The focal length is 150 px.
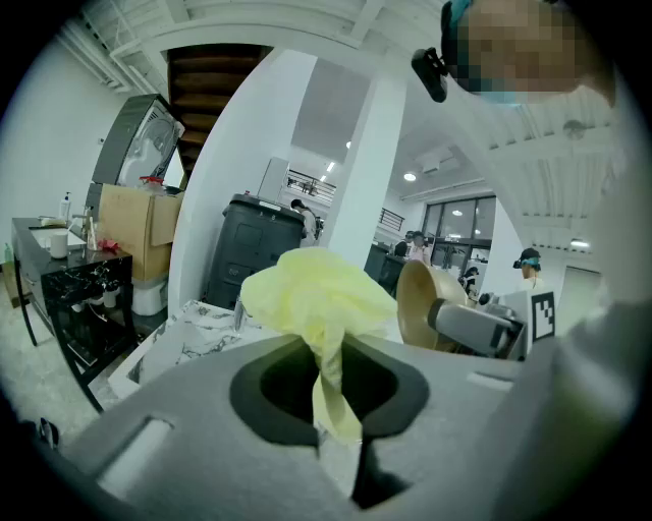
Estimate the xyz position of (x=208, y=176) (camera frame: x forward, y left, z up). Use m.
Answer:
(0.717, 0.695, 0.483)

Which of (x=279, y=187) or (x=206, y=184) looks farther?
(x=279, y=187)

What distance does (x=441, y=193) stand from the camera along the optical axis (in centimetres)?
482.3

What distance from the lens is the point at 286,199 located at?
16.781 ft

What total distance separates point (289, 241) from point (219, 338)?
68.8 centimetres

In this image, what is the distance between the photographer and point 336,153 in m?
5.222

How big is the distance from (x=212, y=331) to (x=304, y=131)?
6.239 metres

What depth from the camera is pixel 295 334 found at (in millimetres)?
84

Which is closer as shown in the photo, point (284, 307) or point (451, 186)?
point (284, 307)

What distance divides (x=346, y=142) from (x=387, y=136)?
5.184 m

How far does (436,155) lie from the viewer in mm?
3772

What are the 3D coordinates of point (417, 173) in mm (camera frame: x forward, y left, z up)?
(4938, -3495, 3234)

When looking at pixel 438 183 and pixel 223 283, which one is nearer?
pixel 223 283

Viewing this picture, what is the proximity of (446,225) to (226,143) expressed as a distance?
21.419 ft

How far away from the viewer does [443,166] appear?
398.6 cm

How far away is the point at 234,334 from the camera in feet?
1.591

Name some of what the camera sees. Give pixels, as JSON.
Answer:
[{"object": "cloth", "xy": [322, 298]}, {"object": "bowl", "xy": [429, 302]}]

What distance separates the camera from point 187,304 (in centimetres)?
46.3
